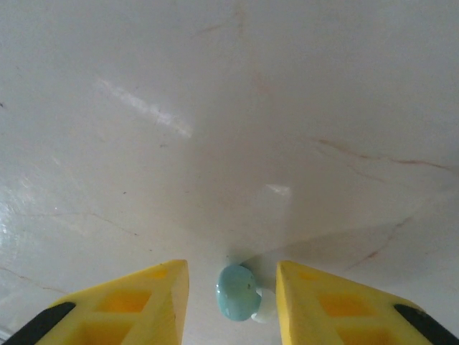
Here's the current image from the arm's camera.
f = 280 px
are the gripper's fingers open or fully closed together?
open, with a gap between them
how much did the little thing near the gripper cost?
can't tell that from the photo
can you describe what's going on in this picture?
two yellow gripper fingers with dark outer parts reach in from the bottom of the view. a small, rounded pale blue-green object sits between them on a shiny, light-coloured surface with thin brownish veins. the rest of the surface is mostly bare, with a few tiny specks and some glare.
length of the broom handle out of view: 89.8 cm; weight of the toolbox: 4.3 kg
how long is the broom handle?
89.8 cm
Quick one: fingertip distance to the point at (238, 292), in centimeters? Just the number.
1.2
